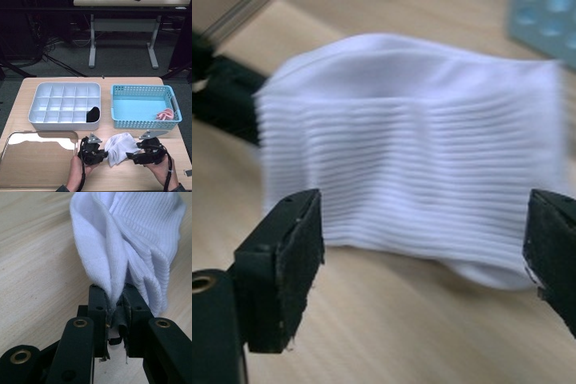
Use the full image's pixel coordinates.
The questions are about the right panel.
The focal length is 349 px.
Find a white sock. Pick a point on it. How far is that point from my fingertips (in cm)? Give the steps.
Where the fingertips would meet: at (422, 212), depth ~ 11.2 cm
White sock: at (408, 160), depth ~ 17.1 cm
Forward = object depth - fingertip depth = 17.1 - 11.2 = 5.9 cm
Right of the fingertips ~ -0.2 cm
Down from the fingertips ~ -2.2 cm
Total distance = sqrt(forward**2 + right**2 + down**2) = sqrt(5.9**2 + (-0.2)**2 + (-2.2)**2) = 6.3 cm
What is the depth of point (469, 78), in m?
0.173
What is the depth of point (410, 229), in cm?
16.2
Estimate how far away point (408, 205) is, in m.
0.167
